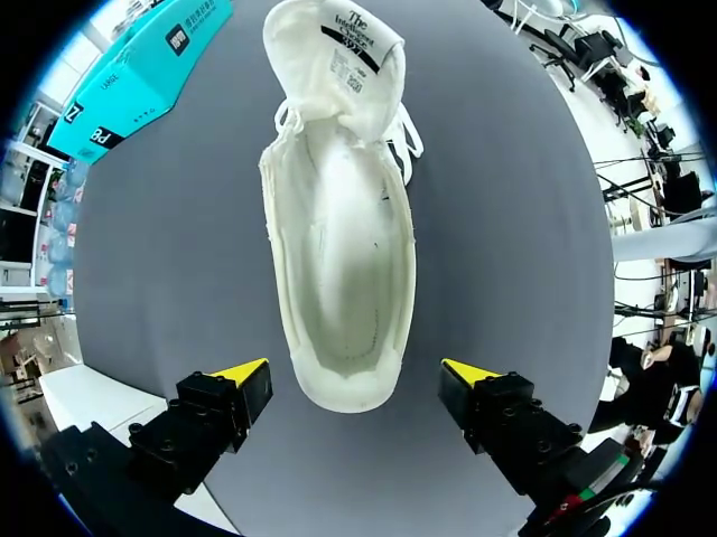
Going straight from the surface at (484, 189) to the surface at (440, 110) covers 10.6 cm.
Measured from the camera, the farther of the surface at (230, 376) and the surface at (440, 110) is the surface at (440, 110).
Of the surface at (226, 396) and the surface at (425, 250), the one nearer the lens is the surface at (226, 396).
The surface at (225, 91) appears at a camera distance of 20.8 cm.
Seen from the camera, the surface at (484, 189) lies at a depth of 20.8 cm.
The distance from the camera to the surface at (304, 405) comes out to 19.8 cm.
